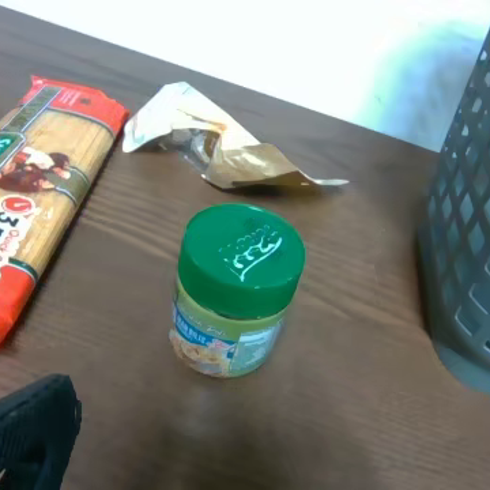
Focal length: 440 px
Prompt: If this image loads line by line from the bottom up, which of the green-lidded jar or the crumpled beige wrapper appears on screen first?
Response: the green-lidded jar

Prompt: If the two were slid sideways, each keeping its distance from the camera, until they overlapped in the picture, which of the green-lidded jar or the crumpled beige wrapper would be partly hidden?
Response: the crumpled beige wrapper

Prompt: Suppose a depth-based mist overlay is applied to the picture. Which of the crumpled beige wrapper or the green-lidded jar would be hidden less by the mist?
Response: the green-lidded jar

